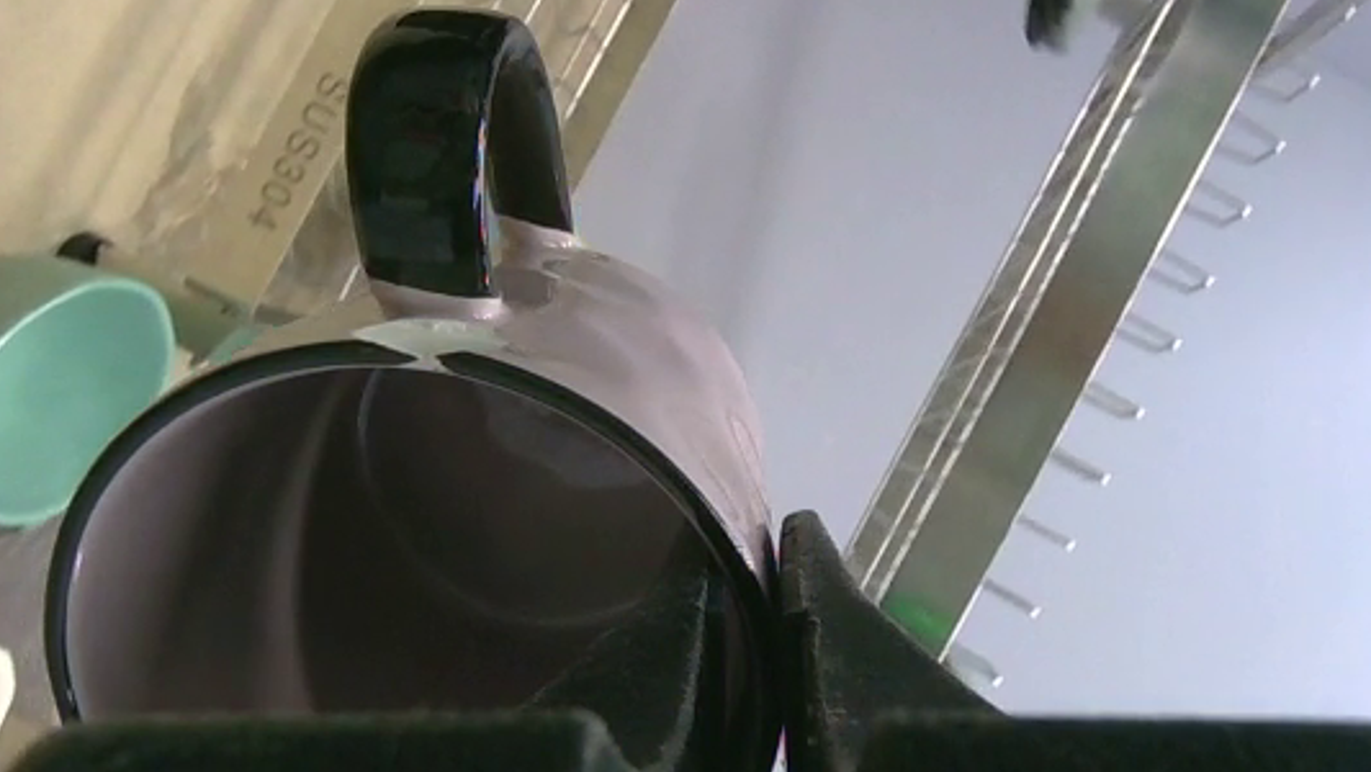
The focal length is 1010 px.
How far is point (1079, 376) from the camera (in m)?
0.377
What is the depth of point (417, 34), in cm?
11.3
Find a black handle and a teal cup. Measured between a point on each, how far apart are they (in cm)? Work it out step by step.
Black handle: pixel (451, 111), depth: about 11.0 cm
Teal cup: pixel (45, 348), depth: about 36.5 cm
Offset across the image: about 22.9 cm
Depth offset = 36.5 - 11.0 = 25.5 cm
Distance = sqrt(offset across the image^2 + depth offset^2) = sqrt(22.9^2 + 25.5^2) = 34.3 cm
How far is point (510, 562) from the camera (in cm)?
16.8
